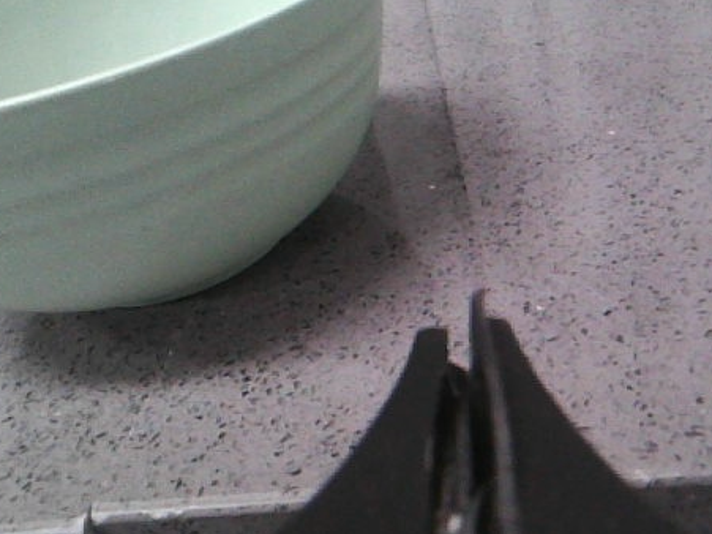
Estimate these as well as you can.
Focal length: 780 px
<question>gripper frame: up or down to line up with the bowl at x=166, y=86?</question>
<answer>up</answer>
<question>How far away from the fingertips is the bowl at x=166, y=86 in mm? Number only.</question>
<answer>110</answer>
